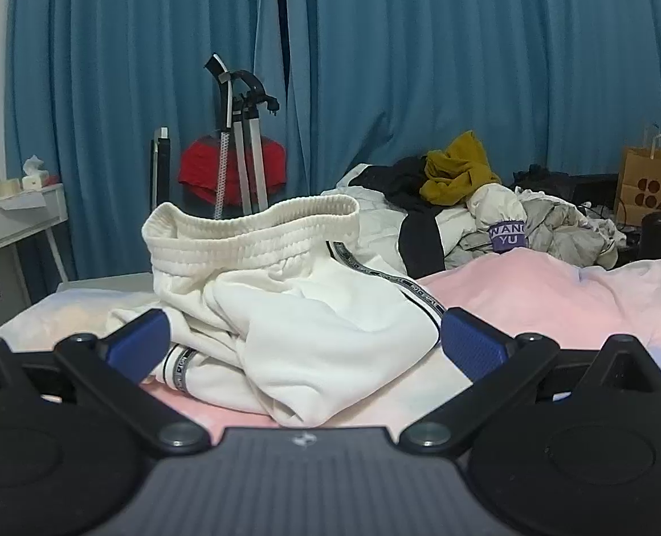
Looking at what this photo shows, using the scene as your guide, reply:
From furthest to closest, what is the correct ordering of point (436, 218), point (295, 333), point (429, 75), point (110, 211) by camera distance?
point (110, 211)
point (429, 75)
point (436, 218)
point (295, 333)

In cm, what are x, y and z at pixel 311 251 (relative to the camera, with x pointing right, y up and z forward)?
(-2.3, 2.0, 52.8)

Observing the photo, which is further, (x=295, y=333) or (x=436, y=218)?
(x=436, y=218)

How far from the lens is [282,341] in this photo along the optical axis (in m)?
0.388

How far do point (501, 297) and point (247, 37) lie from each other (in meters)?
1.446

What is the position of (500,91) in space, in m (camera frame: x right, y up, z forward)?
(0.691, 0.686, 1.502)

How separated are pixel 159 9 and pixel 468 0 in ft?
4.208

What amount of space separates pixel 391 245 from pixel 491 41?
39.87 inches

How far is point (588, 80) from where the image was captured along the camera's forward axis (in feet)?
4.772

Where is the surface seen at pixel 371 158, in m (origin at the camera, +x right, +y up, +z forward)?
(0.162, 0.420, 1.595)

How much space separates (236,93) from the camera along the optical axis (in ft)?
4.479

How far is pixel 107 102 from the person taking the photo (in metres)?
1.566

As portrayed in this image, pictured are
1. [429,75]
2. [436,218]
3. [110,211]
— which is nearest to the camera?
[436,218]

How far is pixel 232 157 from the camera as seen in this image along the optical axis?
146.8 centimetres

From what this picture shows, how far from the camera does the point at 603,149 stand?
1545mm

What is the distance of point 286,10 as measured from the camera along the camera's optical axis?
1447mm

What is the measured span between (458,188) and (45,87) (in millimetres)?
1875

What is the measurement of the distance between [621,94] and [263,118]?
5.235 feet

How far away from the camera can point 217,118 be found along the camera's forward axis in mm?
1560

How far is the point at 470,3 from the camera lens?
1378 mm

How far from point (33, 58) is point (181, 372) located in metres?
2.003

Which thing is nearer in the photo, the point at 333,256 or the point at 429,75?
the point at 333,256

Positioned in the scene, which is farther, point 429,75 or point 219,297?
point 429,75
